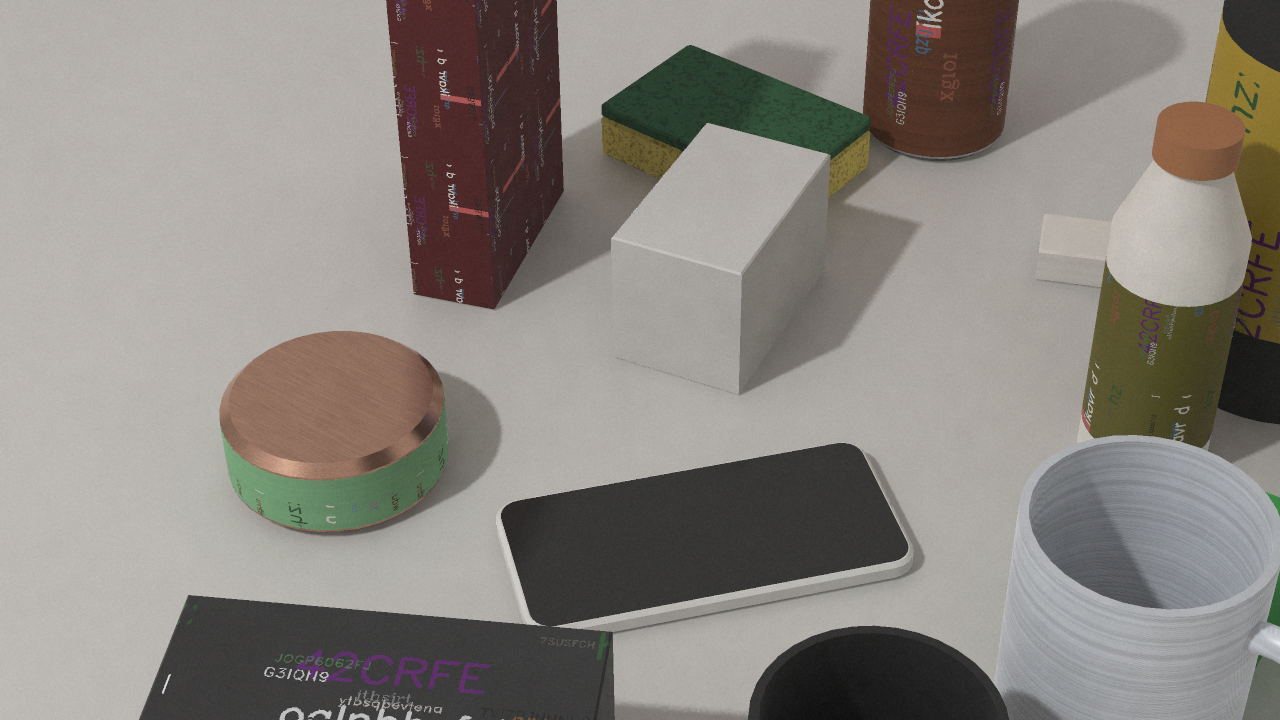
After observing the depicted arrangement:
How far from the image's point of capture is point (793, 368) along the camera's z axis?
89.1 centimetres

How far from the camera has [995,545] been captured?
811 mm

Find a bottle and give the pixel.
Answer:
(1171, 285)

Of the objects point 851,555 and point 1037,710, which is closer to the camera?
point 1037,710

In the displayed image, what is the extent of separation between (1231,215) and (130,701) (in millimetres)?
419

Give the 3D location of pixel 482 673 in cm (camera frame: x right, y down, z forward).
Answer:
(-4.8, 9.6, 66.7)

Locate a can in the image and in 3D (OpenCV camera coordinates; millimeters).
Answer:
(334,431), at (-113, 27, 810)

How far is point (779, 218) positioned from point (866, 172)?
0.143 metres

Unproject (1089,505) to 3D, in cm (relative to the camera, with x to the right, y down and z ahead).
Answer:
(14.4, 4.7, 70.2)

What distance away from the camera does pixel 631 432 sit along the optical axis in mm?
861

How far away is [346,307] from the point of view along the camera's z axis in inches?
36.38

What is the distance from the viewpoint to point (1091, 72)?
3.483 feet

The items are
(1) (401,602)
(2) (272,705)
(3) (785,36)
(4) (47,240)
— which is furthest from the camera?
(3) (785,36)

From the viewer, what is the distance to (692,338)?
87.0 centimetres

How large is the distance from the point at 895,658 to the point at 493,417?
0.264m

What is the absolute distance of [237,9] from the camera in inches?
43.88

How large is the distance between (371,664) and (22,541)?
21.0cm

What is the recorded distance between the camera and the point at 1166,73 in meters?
1.060

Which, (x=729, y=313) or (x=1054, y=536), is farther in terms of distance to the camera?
(x=729, y=313)
